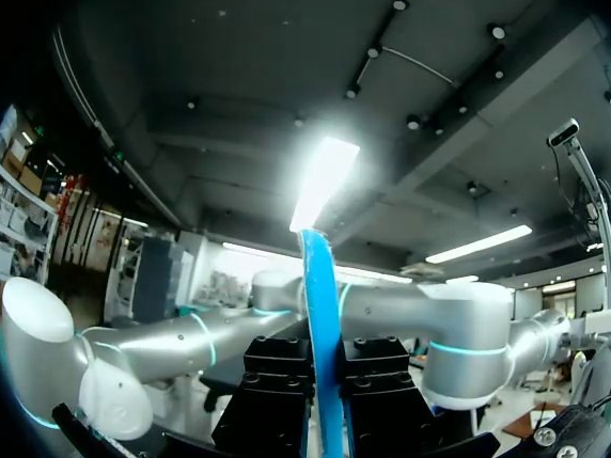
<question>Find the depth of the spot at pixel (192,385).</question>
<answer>1026 mm.</answer>
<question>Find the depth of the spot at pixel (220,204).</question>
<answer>4070 mm.</answer>
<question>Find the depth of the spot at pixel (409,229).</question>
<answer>3394 mm.</answer>
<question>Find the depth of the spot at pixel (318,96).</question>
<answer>1723 mm.</answer>
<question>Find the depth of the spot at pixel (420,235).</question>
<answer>3515 mm.</answer>
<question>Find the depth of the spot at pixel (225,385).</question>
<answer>955 mm.</answer>
